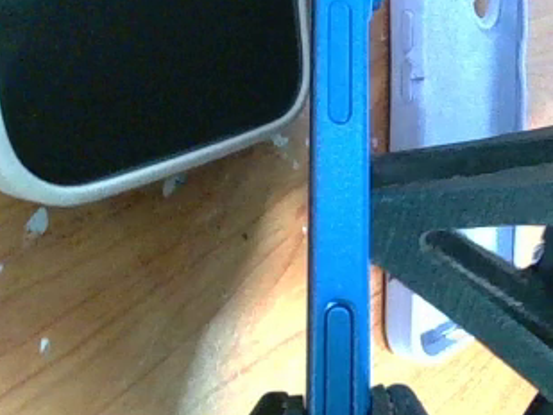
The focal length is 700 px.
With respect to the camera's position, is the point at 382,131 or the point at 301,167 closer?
the point at 301,167

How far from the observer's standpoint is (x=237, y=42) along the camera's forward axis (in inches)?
5.38

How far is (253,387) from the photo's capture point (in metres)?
0.17

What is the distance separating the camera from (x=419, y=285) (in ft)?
0.51

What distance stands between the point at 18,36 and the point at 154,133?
1.14 inches

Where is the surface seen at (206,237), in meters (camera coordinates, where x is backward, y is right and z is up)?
(-0.152, -0.015, -0.006)

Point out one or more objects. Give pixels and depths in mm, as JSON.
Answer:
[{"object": "blue phone", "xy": [340, 102], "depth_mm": 94}, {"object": "pale case", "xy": [460, 49], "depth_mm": 227}]

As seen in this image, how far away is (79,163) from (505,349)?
0.10 m

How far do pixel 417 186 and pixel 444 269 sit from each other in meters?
0.02

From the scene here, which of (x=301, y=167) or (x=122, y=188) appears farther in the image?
(x=301, y=167)

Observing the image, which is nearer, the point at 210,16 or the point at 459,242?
the point at 210,16

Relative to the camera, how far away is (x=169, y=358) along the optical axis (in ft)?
0.48

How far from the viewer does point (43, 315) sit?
124mm

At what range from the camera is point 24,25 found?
0.341 feet

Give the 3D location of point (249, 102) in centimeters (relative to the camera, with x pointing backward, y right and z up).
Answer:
(-14.1, -0.5, 2.1)

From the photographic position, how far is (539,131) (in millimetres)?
186

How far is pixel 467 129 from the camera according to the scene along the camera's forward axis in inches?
9.37

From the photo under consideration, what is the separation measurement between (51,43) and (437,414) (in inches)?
7.74
